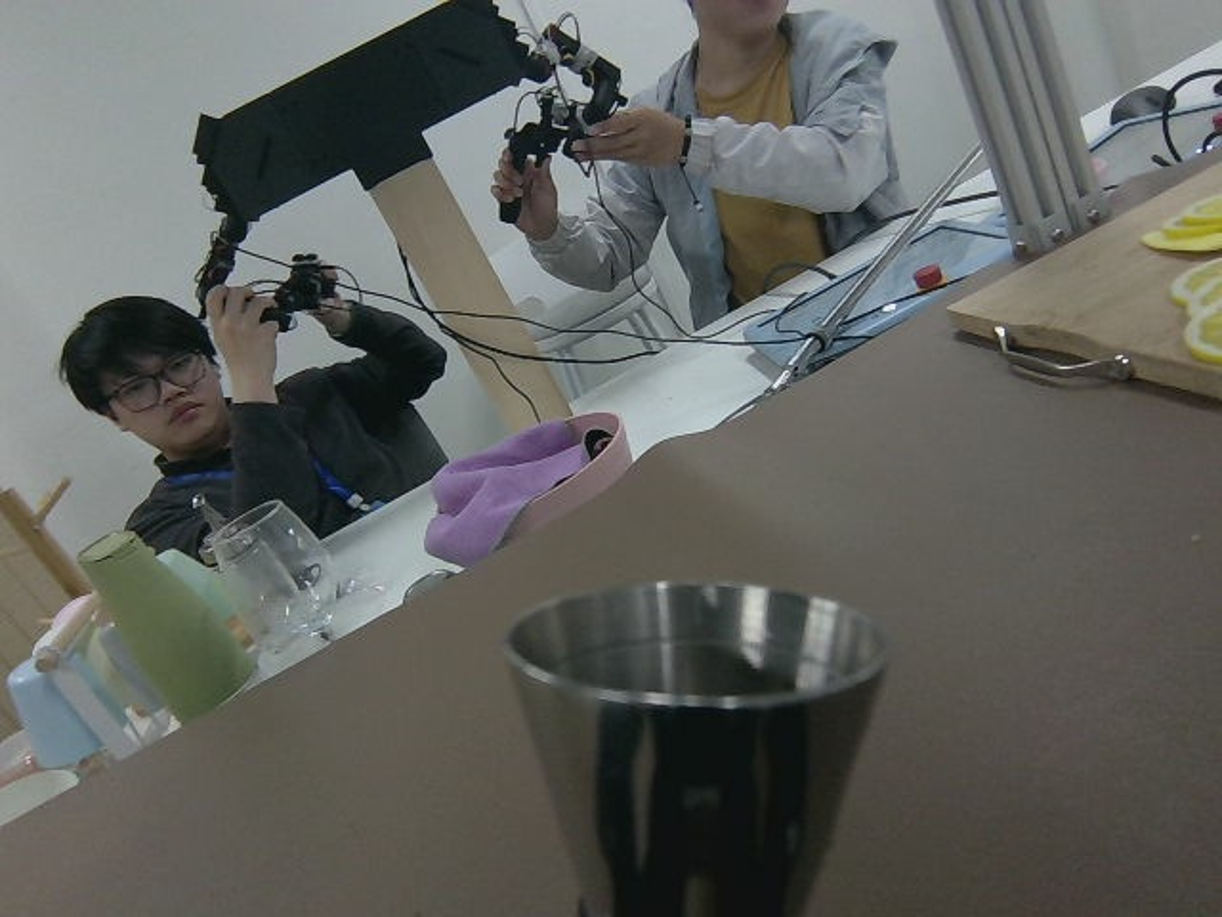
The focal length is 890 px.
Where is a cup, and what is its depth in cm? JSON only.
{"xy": [697, 715], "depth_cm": 11.5}
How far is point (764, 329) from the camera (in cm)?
109.6
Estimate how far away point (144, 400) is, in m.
1.299
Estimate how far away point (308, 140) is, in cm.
109.7
